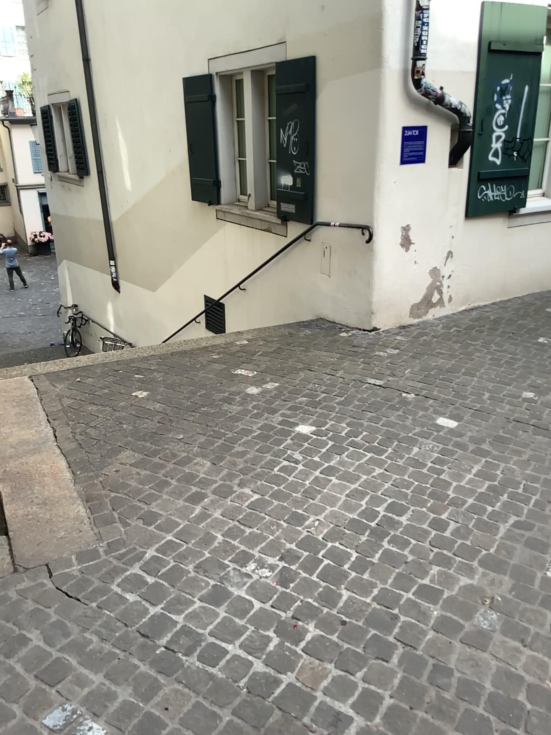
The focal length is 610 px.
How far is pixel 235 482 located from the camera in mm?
2918

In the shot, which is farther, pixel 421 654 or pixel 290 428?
pixel 290 428

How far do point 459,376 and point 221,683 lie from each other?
283 centimetres

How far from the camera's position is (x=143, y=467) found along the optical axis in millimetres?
3072

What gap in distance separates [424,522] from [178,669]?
1216mm

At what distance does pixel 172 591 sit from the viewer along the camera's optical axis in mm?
2182

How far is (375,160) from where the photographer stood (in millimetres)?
4793

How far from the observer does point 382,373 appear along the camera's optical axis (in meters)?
4.16

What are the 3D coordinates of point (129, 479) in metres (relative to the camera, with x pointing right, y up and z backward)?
(-0.71, -0.58, -2.96)

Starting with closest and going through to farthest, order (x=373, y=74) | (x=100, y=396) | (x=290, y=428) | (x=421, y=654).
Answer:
(x=421, y=654) → (x=290, y=428) → (x=100, y=396) → (x=373, y=74)

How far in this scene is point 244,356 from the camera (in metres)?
4.61

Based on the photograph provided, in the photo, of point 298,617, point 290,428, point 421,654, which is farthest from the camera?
point 290,428

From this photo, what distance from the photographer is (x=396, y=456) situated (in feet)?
10.3

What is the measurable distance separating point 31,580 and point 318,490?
1262 mm

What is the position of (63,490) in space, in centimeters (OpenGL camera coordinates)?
(-100, -62, -288)

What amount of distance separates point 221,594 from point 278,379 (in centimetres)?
210

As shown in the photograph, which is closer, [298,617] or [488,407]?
[298,617]

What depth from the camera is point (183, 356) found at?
4.66 metres

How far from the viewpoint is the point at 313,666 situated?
6.13 feet

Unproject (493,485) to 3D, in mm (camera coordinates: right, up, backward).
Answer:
(1034, -593, -2871)

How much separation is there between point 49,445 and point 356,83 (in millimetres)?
3663

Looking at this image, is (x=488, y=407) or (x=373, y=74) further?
(x=373, y=74)

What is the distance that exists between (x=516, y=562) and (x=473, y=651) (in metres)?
0.53
